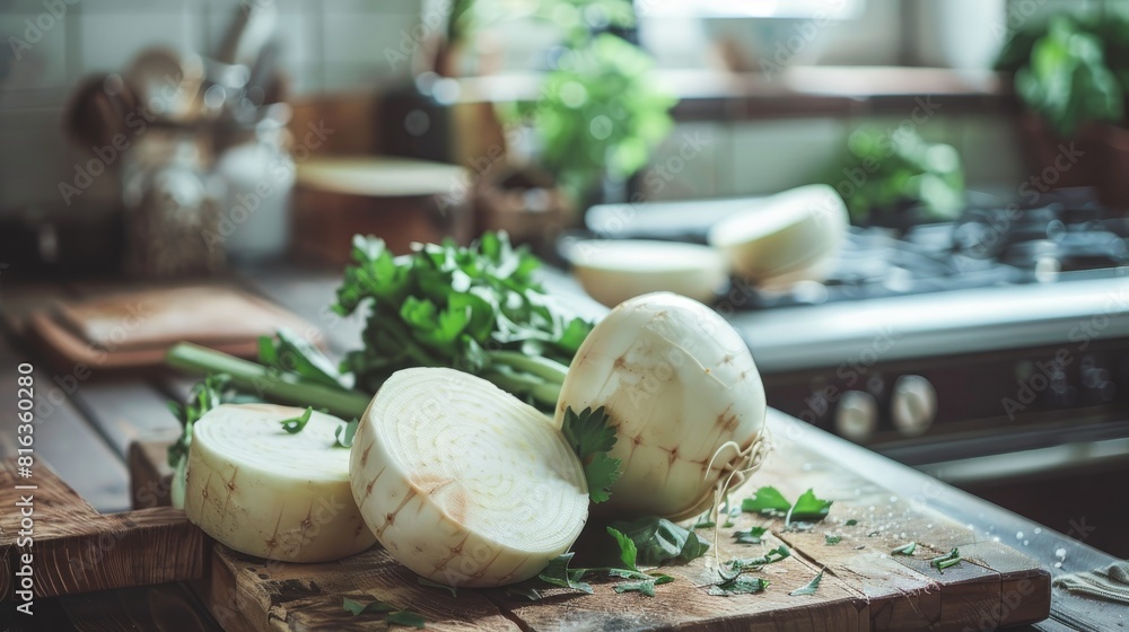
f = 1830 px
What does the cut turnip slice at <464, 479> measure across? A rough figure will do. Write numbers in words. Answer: eleven centimetres
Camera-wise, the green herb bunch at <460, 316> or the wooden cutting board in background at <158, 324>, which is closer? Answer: the green herb bunch
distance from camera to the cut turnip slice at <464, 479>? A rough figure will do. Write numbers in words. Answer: eighty-five centimetres
